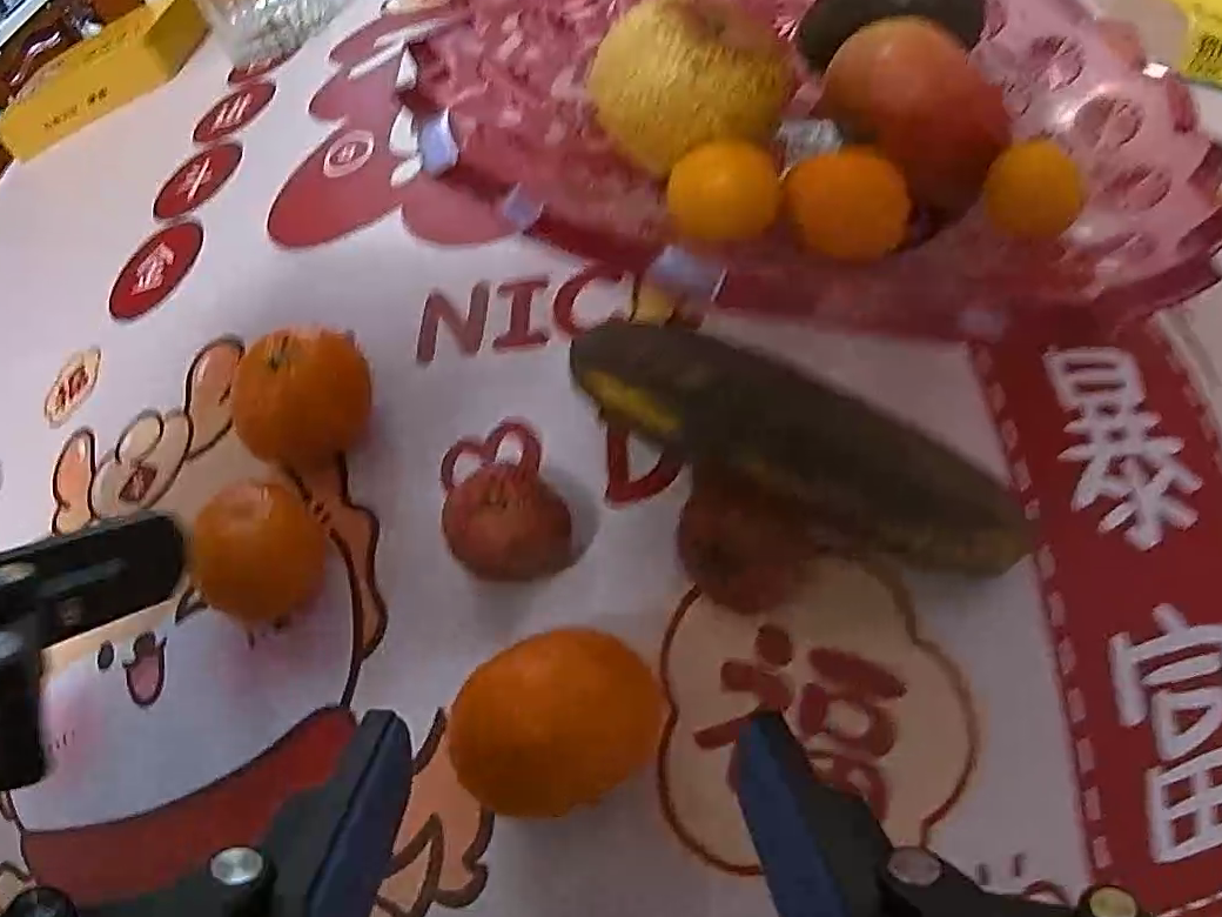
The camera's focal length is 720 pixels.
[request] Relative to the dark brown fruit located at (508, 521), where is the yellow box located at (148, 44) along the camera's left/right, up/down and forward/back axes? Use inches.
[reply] 11.3 inches to the left; 13.7 inches up; 7.4 inches forward
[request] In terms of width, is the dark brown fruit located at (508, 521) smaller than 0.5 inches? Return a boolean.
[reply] False
